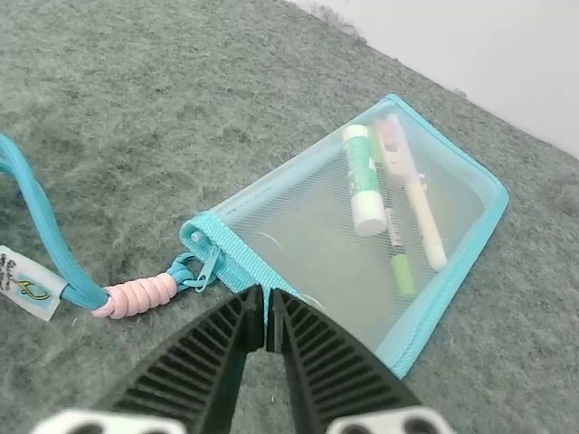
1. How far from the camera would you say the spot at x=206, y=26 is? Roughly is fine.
36 cm
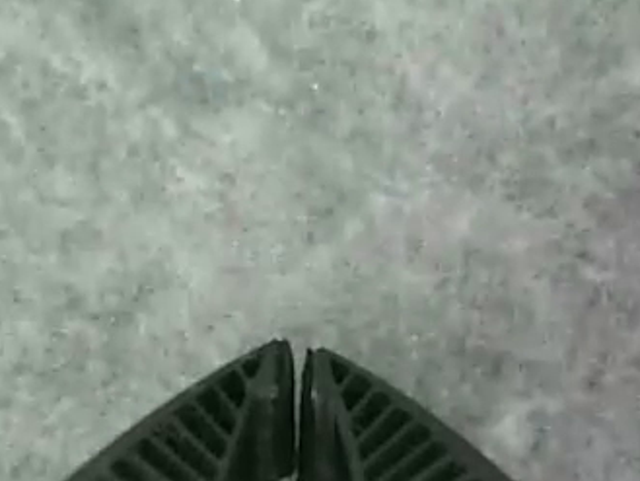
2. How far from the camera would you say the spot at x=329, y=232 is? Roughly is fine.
14 cm
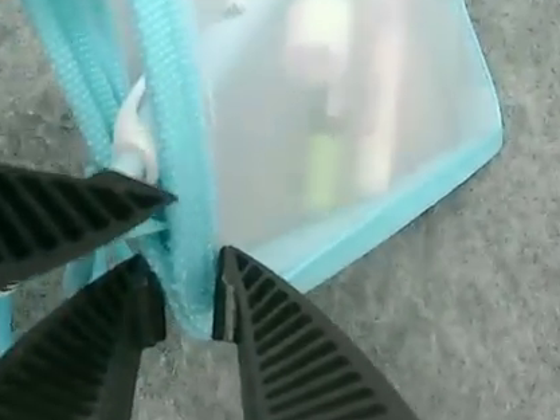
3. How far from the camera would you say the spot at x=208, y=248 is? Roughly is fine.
13 cm
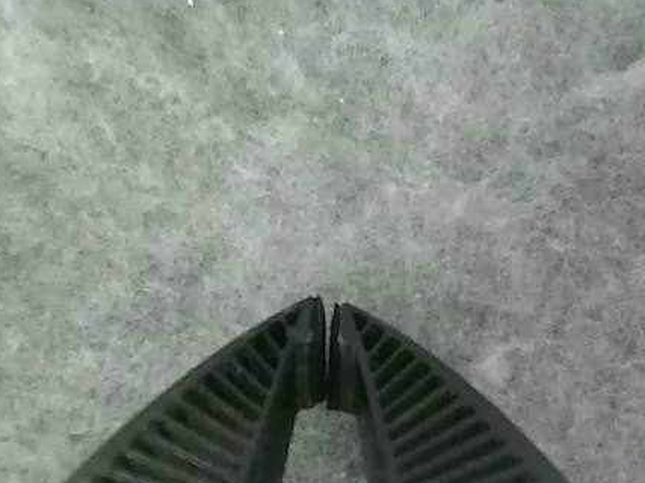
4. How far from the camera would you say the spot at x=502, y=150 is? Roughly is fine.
14 cm
